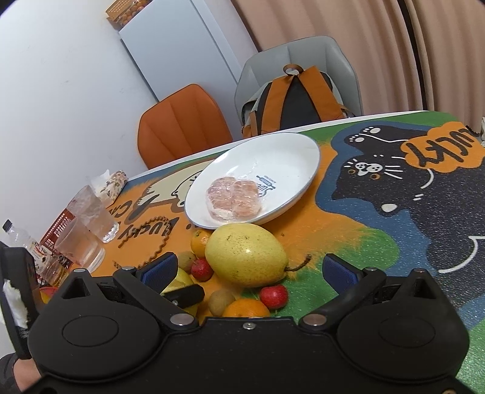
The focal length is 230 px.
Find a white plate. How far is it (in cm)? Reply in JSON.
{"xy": [282, 161], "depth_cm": 35.5}
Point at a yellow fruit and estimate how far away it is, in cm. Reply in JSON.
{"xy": [245, 255], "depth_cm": 19.0}
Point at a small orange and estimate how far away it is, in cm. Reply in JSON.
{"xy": [243, 307], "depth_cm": 16.8}
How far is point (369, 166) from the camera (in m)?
0.277
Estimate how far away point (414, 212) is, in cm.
19.3
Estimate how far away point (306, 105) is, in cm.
62.6
